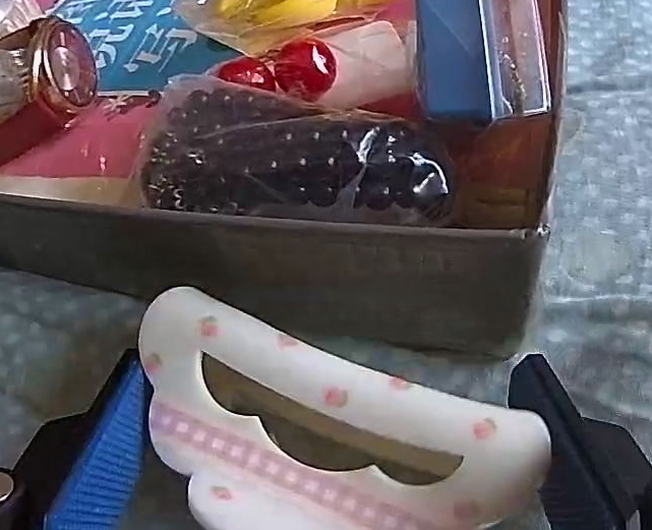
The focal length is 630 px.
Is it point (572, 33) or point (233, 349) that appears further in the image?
point (572, 33)

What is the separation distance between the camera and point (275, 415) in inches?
4.17

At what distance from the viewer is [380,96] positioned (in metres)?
0.16

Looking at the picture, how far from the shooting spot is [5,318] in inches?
6.05

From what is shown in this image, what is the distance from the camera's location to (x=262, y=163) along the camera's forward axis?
0.403 ft

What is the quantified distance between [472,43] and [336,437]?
76mm

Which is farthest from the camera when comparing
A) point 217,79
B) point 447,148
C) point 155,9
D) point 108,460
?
point 155,9

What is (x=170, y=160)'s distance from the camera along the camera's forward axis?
0.13 meters

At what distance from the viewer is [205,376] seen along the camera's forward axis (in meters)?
0.11

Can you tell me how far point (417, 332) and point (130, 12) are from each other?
184mm

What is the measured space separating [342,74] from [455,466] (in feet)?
0.35

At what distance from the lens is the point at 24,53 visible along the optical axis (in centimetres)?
18.5

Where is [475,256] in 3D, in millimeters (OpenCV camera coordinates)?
(24, -1, 100)

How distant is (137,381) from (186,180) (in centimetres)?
4.5

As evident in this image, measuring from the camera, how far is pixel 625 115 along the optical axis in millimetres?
156

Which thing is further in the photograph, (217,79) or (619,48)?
(619,48)

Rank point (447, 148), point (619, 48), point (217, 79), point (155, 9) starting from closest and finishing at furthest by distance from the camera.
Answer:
point (447, 148) < point (217, 79) < point (619, 48) < point (155, 9)

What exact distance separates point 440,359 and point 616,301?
0.04 meters

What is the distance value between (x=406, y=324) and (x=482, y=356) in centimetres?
1.9

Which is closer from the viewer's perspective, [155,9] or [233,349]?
[233,349]

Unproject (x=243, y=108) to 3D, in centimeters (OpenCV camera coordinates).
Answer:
(-1.9, -3.5, 13.6)

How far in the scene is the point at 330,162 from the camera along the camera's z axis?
11.9cm

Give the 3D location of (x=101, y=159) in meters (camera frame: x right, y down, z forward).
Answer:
(-0.068, -0.031, 0.179)
